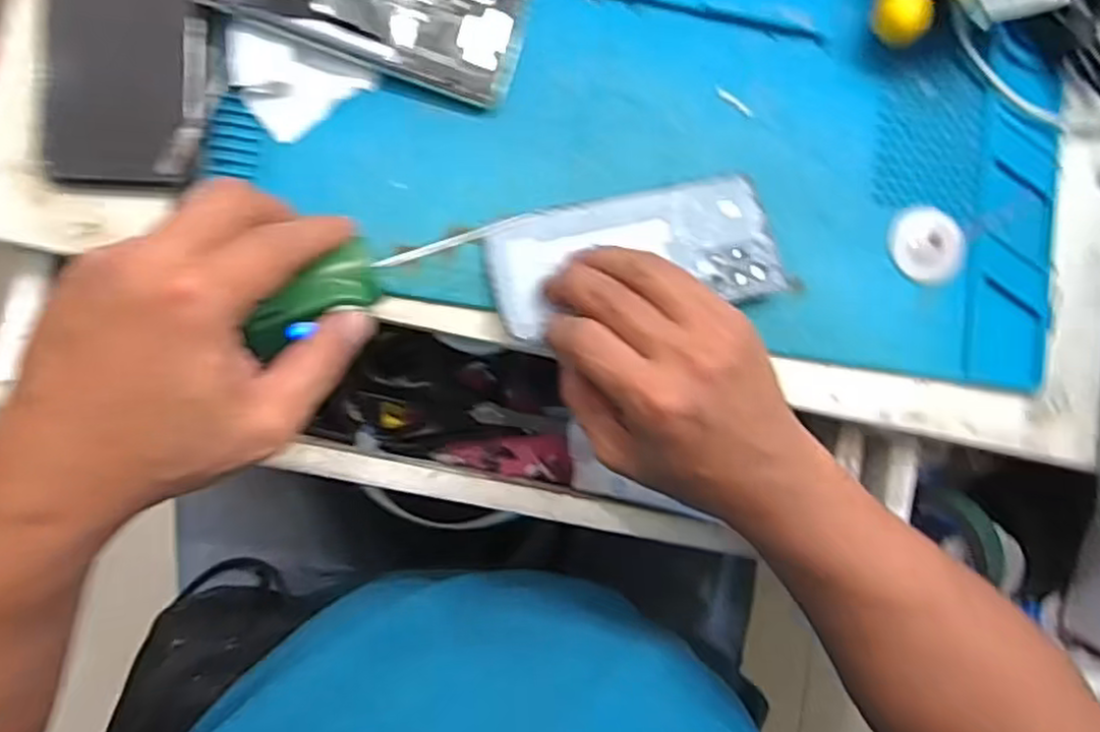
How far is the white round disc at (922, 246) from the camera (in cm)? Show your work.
Endpoints: (887, 245), (967, 245)
Real size ≈ 4.6 cm
Size in the image = 967 − 887 = 80 px
Focal length ≈ 720 px
Distance from the camera = focal length × real size / size in the image = 720 × 4.6 / 80 = 41.4 cm
